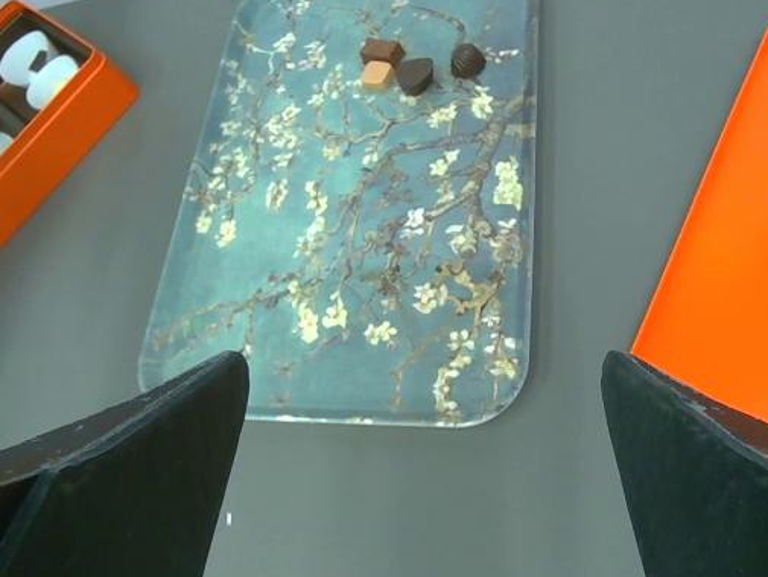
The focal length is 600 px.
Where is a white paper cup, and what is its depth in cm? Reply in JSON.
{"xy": [20, 55], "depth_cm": 66.6}
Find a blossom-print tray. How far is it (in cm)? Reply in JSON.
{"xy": [352, 250], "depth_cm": 46.8}
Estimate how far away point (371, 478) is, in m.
0.40
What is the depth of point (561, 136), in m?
0.46
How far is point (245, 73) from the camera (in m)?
0.59
